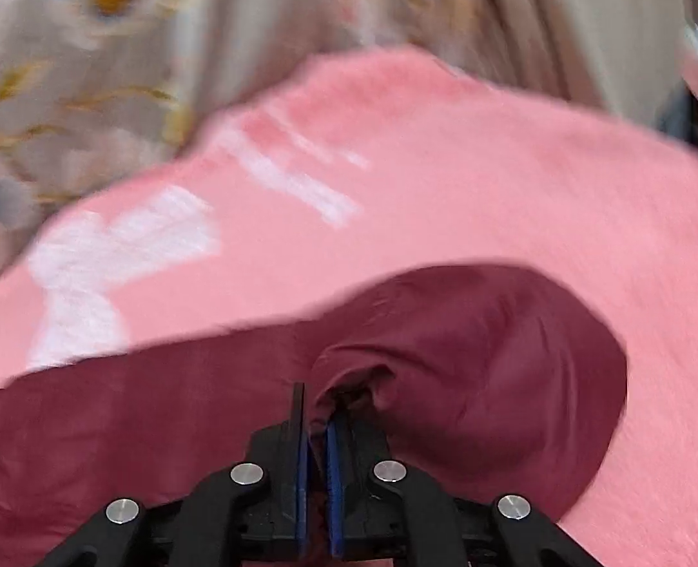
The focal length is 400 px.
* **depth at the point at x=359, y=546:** 6.3 cm
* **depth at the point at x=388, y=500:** 7.1 cm
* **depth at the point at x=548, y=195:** 23.9 cm
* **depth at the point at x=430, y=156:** 31.3 cm
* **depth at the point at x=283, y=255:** 26.4 cm
